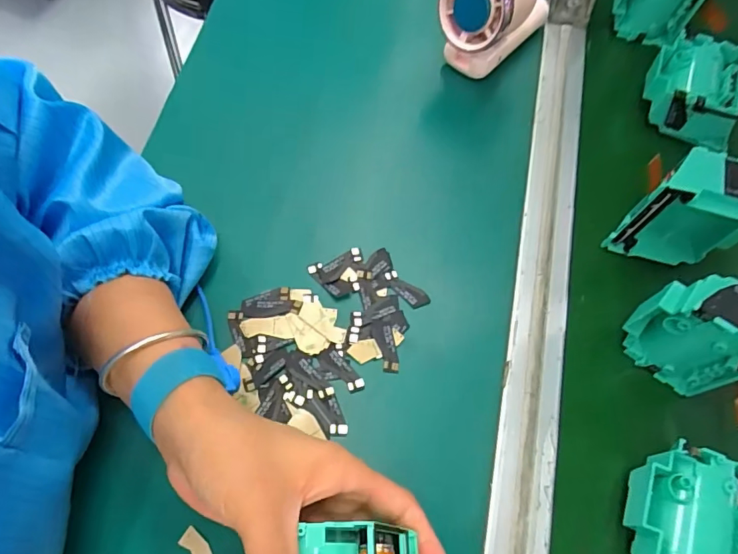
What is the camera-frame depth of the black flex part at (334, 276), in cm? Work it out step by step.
Opposite edges: (309, 276), (362, 255)
Physical size across the view ≈ 4.0 cm
Size in the image = sqrt((362 - 309)^2 + (276 - 255)^2) = 57 px
Focal length ≈ 490 px
Distance = focal length * physical size / size in the image = 490 * 4.0 / 57 = 34.4 cm
